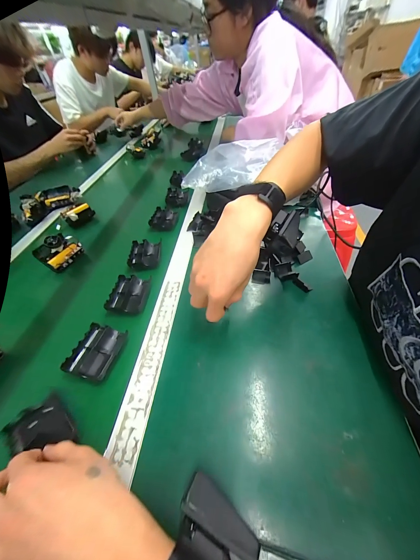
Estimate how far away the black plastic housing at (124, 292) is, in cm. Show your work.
Edges: (133, 274), (121, 314)
Real size ≈ 7.7 cm
Size in the image = √((133 - 121)² + (314 - 274)²) = 42 px
Focal length ≈ 220 px
Distance from the camera = focal length × real size / size in the image = 220 × 7.7 / 42 = 40.3 cm
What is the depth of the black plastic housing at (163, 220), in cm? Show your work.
Edges: (149, 220), (178, 220)
Real size ≈ 7.7 cm
Size in the image = 178 - 149 = 29 px
Distance from the camera = focal length × real size / size in the image = 220 × 7.7 / 29 = 58.4 cm
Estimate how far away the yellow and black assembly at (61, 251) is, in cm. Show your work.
Edges: (72, 237), (45, 265)
Real size ≈ 9.0 cm
Size in the image = √((72 - 45)² + (265 - 237)²) = 39 px
Distance from the camera = focal length × real size / size in the image = 220 × 9.0 / 39 = 50.8 cm
